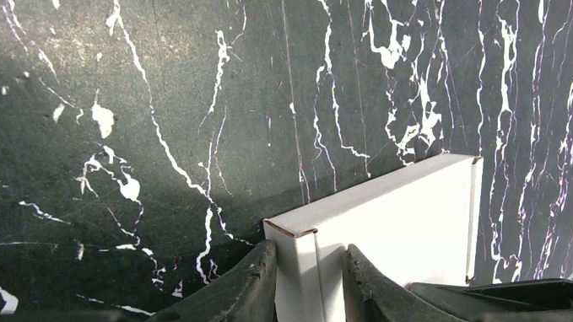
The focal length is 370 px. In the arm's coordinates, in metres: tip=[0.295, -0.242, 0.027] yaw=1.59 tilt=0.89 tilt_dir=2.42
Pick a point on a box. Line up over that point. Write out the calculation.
Box: at (304, 312)
Where the gripper would land: (307, 249)
Error right in the picture ≈ -0.007 m
Error up in the picture ≈ -0.023 m
Picture right, in the arm's axes = (cos(yaw), sin(yaw)) = (cos(1.59), sin(1.59)) = (-0.019, 1.000)
Picture up, in the arm's axes = (-sin(yaw), cos(yaw)) = (-1.000, -0.019)
Move = error right × picture right + error up × picture up = -0.007 × (-0.019, 1.000) + (-0.023) × (-1.000, -0.019) = (0.023, -0.007) m
New position = tip + move = (0.295, -0.242) + (0.023, -0.007) = (0.318, -0.249) m
Length of the move = √(0.023² + (-0.007)²) = 0.024 m
Lined up already (within 0.02 m)? 0.024 ≥ 0.02, so no
